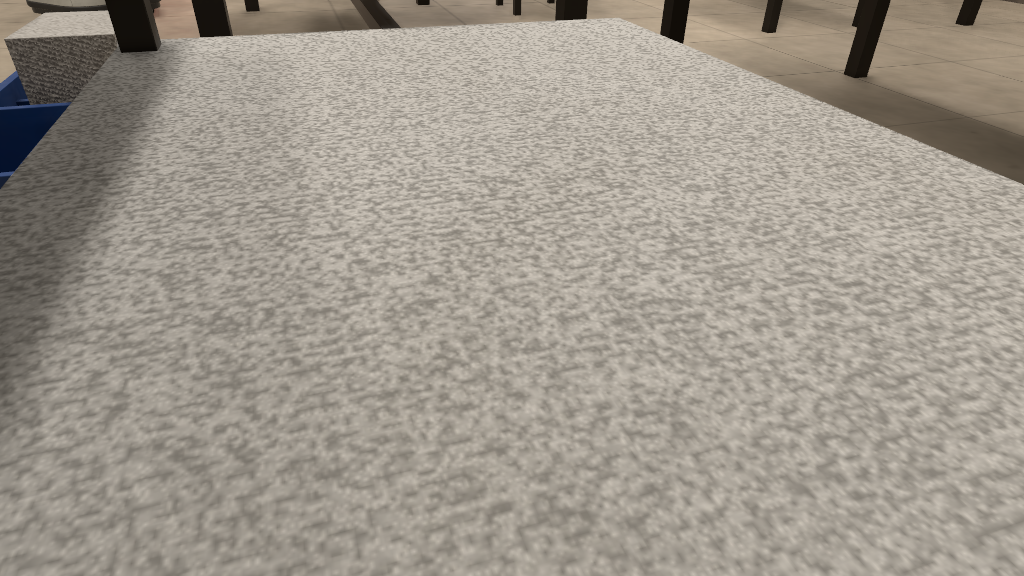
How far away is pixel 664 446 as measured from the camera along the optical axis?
0.805 feet

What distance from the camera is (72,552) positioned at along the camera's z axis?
203 millimetres

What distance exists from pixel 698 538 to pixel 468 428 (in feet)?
0.31

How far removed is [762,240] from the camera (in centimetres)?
38.7

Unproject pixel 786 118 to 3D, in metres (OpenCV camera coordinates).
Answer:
(0.253, -0.156, 0.586)

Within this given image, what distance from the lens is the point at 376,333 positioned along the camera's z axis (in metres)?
0.30

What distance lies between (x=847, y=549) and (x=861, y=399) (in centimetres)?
8.1

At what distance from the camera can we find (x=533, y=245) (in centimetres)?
37.7

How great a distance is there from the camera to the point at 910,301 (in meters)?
0.33

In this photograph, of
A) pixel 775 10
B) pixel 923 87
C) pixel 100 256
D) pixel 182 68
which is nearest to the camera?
pixel 100 256

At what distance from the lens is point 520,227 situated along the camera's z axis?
1.300 feet

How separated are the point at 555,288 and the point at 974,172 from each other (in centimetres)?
37.0

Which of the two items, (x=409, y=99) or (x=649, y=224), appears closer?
(x=649, y=224)

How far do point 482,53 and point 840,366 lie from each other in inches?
24.35

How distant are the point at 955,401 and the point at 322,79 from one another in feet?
2.04

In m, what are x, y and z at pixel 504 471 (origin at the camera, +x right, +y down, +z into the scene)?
(-0.003, 0.068, 0.234)

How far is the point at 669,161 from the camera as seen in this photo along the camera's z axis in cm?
49.2

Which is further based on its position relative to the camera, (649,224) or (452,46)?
(452,46)

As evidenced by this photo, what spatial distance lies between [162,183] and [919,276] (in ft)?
1.59

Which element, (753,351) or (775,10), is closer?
(753,351)

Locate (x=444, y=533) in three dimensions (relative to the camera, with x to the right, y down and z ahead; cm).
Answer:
(-2.2, 8.2, 21.1)

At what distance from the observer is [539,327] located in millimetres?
309

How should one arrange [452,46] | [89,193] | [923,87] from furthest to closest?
[923,87], [452,46], [89,193]
